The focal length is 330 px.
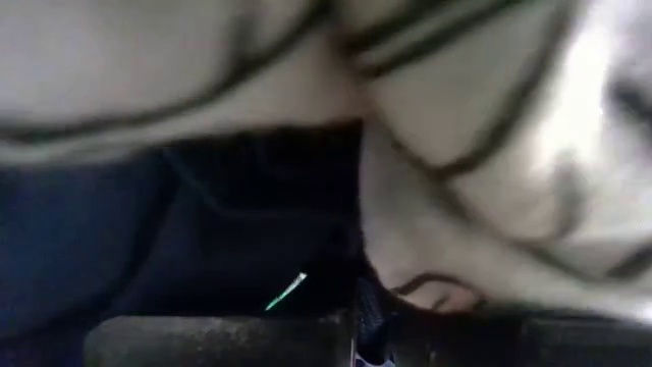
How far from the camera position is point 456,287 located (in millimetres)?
58

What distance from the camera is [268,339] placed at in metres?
0.035

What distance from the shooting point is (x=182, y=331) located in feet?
0.118

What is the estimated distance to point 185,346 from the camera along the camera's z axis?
3.6 centimetres
